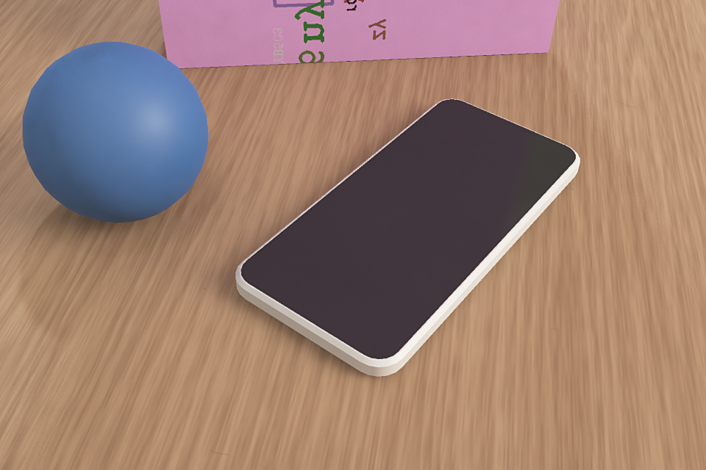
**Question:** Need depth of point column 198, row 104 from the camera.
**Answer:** 30.7 cm

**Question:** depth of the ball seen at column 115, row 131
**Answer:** 28.1 cm

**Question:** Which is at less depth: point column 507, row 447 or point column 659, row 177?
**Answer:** point column 507, row 447

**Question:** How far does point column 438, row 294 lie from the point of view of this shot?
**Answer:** 29.2 cm

